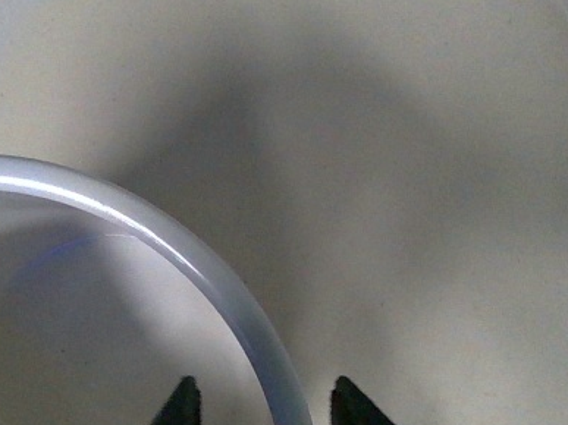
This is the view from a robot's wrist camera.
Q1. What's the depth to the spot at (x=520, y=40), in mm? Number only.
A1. 169

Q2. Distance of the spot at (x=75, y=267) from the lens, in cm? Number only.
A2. 15.5

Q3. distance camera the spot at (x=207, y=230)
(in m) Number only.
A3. 0.159

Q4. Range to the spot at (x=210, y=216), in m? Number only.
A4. 0.159

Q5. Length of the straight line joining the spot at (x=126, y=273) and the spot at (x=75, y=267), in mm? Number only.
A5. 15

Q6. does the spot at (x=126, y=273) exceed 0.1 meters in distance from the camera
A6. yep

